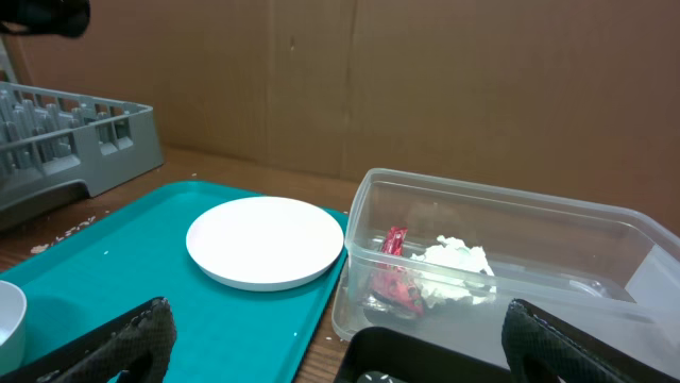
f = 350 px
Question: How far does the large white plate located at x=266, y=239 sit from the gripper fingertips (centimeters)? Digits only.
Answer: 35.1

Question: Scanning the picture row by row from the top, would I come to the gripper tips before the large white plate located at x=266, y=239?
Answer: no

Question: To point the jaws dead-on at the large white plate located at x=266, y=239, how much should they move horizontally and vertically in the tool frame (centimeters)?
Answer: left: 9.1 / down: 16.6

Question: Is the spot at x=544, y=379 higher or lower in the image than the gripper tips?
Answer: lower

